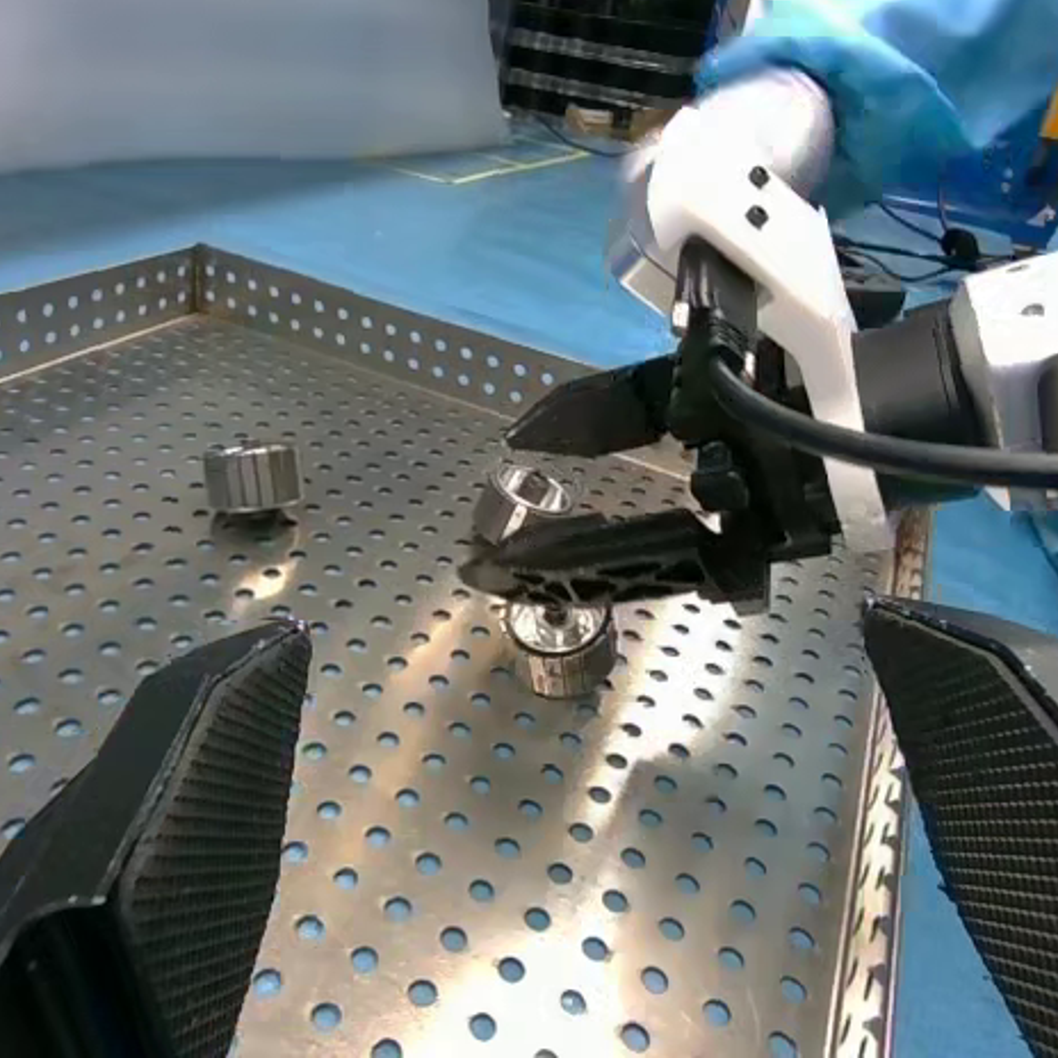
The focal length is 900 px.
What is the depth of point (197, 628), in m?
0.278
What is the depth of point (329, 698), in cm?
26.0
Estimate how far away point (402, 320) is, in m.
0.441
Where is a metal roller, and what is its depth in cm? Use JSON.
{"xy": [568, 641], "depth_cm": 27.1}
